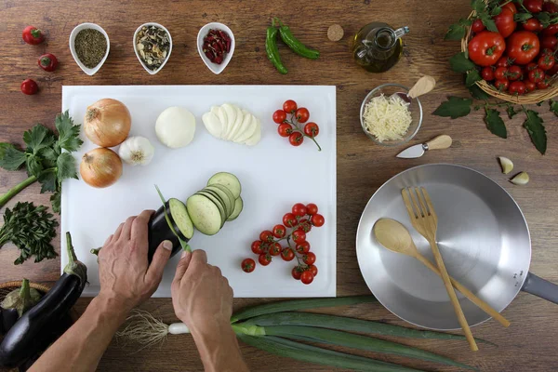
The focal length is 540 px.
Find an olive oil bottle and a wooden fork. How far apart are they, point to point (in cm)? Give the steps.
Olive oil bottle: pixel (378, 46), depth: about 86.9 cm
Wooden fork: pixel (429, 232), depth: about 91.0 cm
Difference across the image: about 31.6 cm
Depth difference = 91.0 - 86.9 = 4.1 cm
Straight-line distance = sqrt(difference across the image^2 + depth difference^2) = sqrt(31.6^2 + 4.1^2) = 31.9 cm
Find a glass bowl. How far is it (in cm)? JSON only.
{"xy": [412, 108], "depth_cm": 92.5}
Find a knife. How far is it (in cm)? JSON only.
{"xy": [426, 146], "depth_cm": 93.0}
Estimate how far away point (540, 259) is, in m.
0.955
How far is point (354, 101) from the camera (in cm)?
94.2
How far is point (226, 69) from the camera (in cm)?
93.5
